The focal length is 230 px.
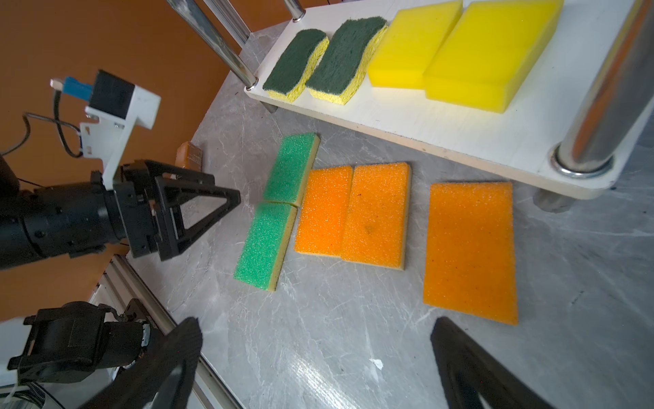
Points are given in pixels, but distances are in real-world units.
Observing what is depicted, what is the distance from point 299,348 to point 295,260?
0.330 ft

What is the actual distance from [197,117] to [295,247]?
1.853 feet

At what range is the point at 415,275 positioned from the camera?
9.44 inches

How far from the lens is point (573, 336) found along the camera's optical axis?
17.2 centimetres

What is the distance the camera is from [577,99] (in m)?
0.172

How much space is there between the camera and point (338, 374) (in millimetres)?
241

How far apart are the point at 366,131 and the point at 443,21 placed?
123 mm

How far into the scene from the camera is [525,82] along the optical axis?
19.5 cm

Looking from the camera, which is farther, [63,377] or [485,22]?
[63,377]

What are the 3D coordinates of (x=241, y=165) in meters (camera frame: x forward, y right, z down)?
(0.477, -0.163, -0.062)

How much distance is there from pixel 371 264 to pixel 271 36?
66.3cm

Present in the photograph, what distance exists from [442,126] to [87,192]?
12.80 inches

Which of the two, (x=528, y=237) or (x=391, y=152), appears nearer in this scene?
(x=528, y=237)

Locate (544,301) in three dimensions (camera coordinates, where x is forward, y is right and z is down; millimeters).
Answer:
(186, 183, 79)

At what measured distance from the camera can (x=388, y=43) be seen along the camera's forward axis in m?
0.259

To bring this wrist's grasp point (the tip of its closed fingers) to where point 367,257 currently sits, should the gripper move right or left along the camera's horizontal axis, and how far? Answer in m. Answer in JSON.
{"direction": "right", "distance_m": 0.053}

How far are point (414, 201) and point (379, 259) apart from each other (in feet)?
0.259

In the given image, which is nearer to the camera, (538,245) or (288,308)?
(538,245)

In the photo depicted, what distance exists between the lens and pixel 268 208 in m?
0.360

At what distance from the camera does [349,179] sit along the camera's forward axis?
303 millimetres

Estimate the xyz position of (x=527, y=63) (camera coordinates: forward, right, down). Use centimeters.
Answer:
(18.0, 16.4, -9.9)

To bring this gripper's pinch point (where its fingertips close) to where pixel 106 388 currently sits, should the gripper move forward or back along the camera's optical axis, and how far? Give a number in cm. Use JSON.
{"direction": "back", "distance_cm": 3.3}

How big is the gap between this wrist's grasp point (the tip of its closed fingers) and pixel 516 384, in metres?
0.063

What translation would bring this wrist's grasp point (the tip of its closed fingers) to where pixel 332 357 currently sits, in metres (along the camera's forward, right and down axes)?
(0.155, 0.016, 0.113)

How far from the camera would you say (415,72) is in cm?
22.8

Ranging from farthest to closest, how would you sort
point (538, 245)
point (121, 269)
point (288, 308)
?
point (121, 269)
point (288, 308)
point (538, 245)

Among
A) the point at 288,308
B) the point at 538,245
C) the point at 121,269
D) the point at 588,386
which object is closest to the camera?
the point at 588,386
